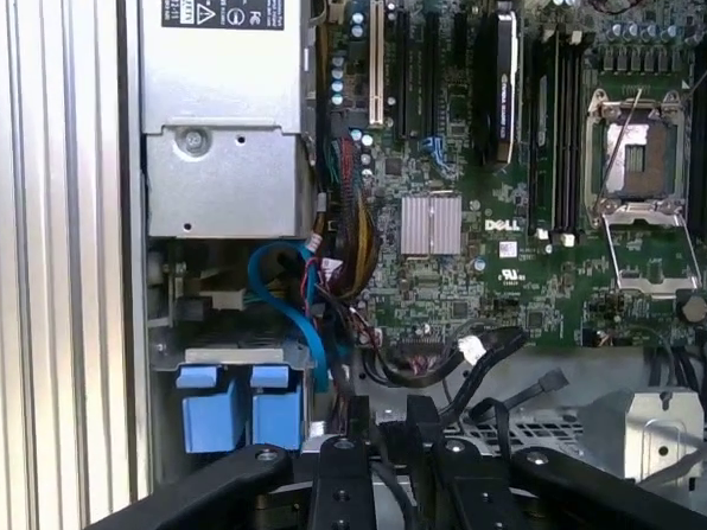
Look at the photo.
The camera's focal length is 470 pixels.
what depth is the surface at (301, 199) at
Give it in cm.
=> 21.7 cm
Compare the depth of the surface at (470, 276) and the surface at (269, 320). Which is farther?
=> the surface at (470, 276)
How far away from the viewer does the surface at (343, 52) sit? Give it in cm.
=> 33.2 cm
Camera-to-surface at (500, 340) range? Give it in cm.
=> 34.4 cm
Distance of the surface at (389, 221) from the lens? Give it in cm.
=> 34.4 cm
